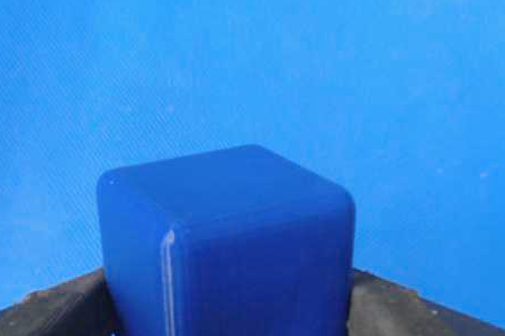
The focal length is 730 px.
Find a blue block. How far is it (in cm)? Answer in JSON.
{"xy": [230, 243], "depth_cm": 11.8}
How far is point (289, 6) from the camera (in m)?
0.254
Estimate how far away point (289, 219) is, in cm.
12.3
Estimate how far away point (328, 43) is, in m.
0.250
